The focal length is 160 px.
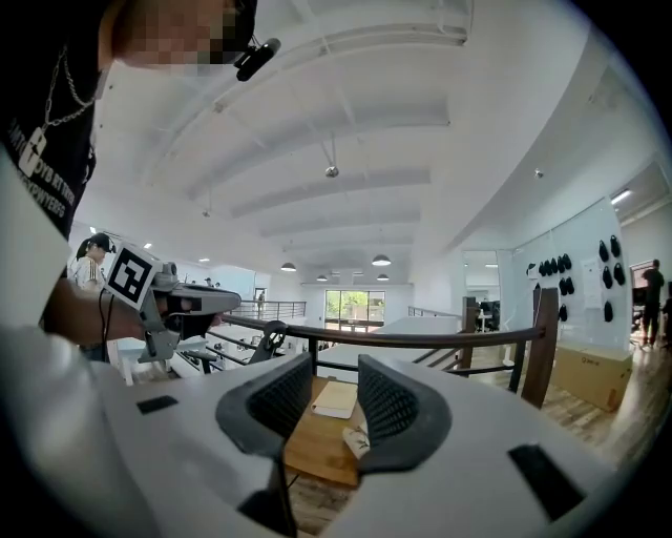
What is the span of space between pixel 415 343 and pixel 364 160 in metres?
3.022

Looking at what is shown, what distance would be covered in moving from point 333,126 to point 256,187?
2.304 m

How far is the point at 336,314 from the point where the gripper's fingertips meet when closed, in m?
5.982

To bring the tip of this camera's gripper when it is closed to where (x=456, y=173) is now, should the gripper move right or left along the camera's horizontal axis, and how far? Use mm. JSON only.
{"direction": "right", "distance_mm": 1611}

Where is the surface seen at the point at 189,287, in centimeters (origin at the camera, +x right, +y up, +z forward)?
(-24.6, -2.3, 21.0)

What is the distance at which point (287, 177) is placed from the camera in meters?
2.969

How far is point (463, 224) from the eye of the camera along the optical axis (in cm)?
168.2

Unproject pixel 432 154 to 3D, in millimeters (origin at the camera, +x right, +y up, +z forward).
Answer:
(1690, 2098, 2176)

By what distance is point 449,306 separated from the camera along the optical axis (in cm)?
277.8

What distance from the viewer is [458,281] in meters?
2.750

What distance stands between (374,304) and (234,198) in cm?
564.5

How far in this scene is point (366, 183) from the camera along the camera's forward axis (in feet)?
10.162

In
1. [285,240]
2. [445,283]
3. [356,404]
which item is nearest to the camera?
[356,404]

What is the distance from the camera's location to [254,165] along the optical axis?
2375 millimetres

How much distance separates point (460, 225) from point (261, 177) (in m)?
3.722

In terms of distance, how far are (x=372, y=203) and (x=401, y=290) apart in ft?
11.965

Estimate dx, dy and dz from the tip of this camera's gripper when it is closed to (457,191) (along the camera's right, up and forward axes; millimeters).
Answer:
(1642, 1160, 1601)

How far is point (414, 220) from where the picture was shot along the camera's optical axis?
13.327ft

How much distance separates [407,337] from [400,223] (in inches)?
160.64

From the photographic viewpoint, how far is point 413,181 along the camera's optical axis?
2828 mm

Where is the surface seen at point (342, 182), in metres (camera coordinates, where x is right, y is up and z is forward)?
(0.136, 1.992, 3.189)

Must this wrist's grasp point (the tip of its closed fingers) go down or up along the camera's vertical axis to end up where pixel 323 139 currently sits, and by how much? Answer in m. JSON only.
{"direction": "up", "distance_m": 2.091}

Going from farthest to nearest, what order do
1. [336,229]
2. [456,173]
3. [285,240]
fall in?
[285,240], [336,229], [456,173]

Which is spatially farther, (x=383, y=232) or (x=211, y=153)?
(x=383, y=232)

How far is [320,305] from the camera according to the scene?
599.6 cm

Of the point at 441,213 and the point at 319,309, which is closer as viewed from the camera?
the point at 441,213
